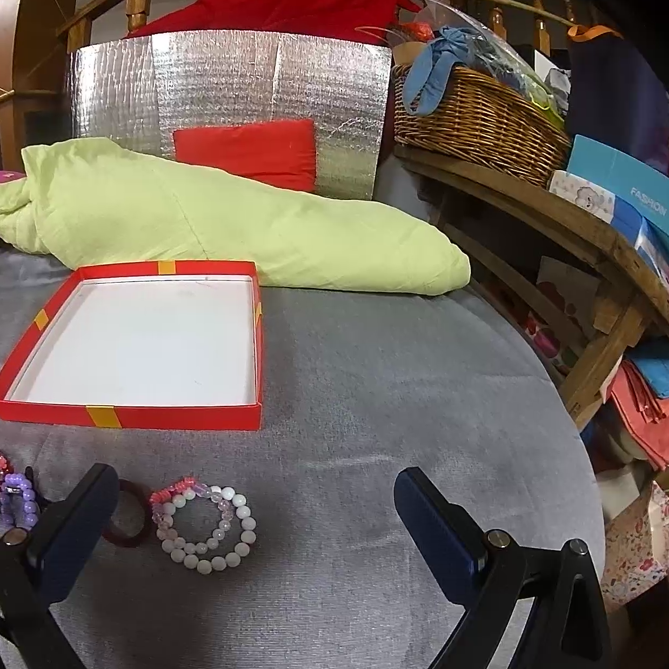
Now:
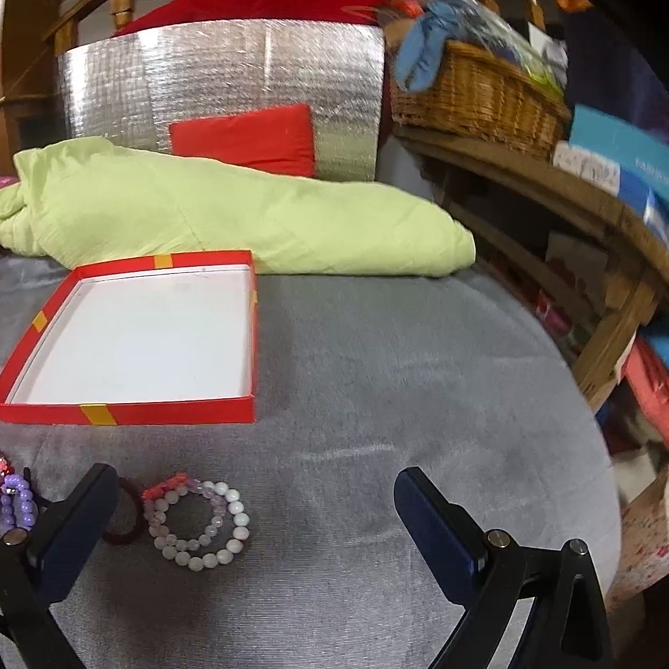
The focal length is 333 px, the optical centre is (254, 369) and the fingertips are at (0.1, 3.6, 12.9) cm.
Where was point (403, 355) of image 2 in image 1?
[400, 372]
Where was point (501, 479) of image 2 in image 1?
[492, 490]
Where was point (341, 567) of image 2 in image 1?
[345, 570]
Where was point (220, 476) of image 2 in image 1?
[226, 481]
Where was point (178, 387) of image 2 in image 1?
[181, 391]
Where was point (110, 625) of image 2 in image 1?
[114, 626]
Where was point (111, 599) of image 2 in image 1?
[117, 601]
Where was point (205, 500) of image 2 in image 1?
[212, 504]
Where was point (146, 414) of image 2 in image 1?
[151, 418]
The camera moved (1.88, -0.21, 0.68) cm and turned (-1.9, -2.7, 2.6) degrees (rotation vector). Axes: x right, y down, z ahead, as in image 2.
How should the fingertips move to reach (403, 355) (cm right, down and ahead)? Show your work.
In image 1: (400, 372)
Lens distortion: small
Corrected for the turn = (400, 372) rotated by (1.9, 2.7, -2.6) degrees = (419, 354)
Shift in x = 419 - 403 = 16 px
Pixels from centre = 419 - 254 = 165 px
Depth = (focal length * move right - pixels from centre * move ahead) / shift = (333 * 1.88 - 165 * 0.68) / 16 = (626.04 - 112.2) / 16 = 513.84 / 16 = 32.1 cm
Right of the camera: about 15.4 cm
Down from the camera: about -1.4 cm
Offset = (right, down, depth) - fingertips = (15.4, -1.4, 32.1) - (0.1, 3.6, 12.9) = (15.3, -5.0, 19.2) cm
Would the fingertips close on that exact spot? no
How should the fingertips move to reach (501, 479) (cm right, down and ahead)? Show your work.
In image 1: (492, 490)
Lens distortion: too large to triangulate
Depth by eye: about 20.9 cm
Right of the camera: about 20.5 cm
Down from the camera: about 9.1 cm
Offset = (right, down, depth) - fingertips = (20.5, 9.1, 20.9) - (0.1, 3.6, 12.9) = (20.4, 5.5, 8.0) cm
Would the fingertips close on that exact spot? no
